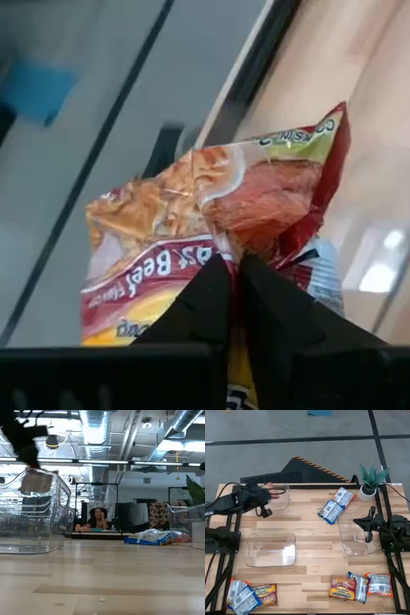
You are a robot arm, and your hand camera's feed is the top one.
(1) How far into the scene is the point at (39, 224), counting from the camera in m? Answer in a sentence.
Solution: Measured from the camera, the point at (39, 224) is 2.01 m away.
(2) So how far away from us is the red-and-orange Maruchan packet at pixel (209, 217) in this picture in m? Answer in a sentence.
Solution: The z-distance from the camera to the red-and-orange Maruchan packet at pixel (209, 217) is 0.11 m.
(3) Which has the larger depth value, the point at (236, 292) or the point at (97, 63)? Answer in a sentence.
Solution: Comparing the point at (97, 63) and the point at (236, 292), the more distant object is the point at (97, 63).
